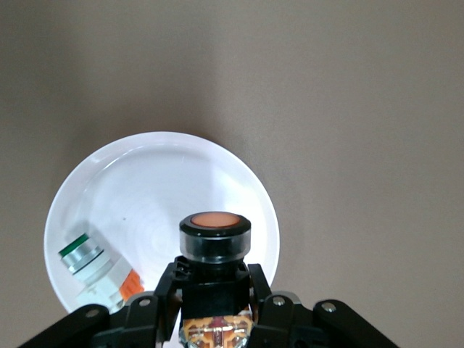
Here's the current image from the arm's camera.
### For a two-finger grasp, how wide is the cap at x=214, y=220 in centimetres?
Something like 3 centimeters.

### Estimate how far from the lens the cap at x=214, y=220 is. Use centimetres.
Around 14 centimeters.

